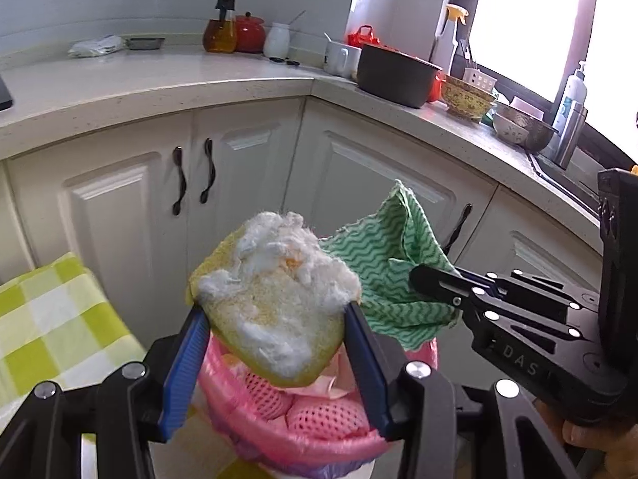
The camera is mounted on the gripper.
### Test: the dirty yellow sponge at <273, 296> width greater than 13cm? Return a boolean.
false

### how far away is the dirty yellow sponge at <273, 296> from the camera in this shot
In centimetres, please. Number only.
11.4

